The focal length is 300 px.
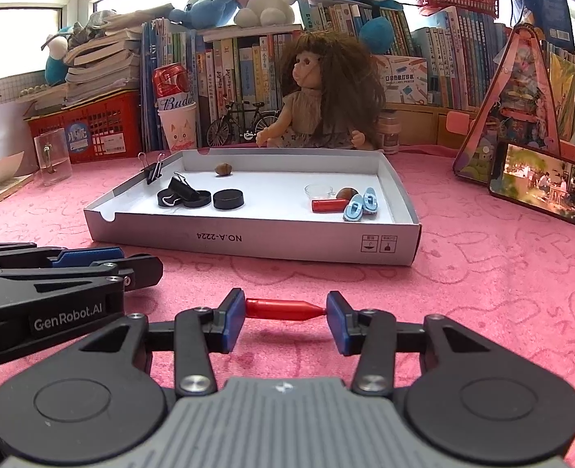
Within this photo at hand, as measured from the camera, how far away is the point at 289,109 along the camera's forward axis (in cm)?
50.6

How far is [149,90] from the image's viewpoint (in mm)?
560

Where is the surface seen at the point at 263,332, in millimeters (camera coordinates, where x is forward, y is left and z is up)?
(174, 14, -58)

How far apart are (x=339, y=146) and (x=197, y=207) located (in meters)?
0.266

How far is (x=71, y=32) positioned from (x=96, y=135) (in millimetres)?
326

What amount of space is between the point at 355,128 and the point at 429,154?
0.188 meters

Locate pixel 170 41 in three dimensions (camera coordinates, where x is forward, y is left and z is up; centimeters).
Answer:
(51.4, 24.8, 40.4)

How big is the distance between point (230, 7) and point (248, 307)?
2.315 feet

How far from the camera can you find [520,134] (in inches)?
12.94

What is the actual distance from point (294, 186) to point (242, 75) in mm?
353

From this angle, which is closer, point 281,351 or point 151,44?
point 281,351

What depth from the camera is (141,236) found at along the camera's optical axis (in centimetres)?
24.8

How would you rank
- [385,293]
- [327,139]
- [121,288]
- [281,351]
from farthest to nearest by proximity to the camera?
[327,139]
[385,293]
[281,351]
[121,288]

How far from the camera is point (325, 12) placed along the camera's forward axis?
516 millimetres

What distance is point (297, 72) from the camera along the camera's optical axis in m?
0.459

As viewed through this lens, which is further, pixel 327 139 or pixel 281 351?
pixel 327 139

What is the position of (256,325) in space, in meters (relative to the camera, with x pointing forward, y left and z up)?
(0.179, 0.019, -0.055)

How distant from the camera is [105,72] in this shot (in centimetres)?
51.0

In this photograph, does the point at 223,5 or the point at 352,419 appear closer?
the point at 352,419

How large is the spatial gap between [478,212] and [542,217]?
10.6cm

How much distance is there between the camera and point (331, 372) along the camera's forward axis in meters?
0.147

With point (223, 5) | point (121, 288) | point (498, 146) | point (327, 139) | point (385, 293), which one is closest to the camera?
point (121, 288)

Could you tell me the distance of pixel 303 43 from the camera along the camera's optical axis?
0.419 meters
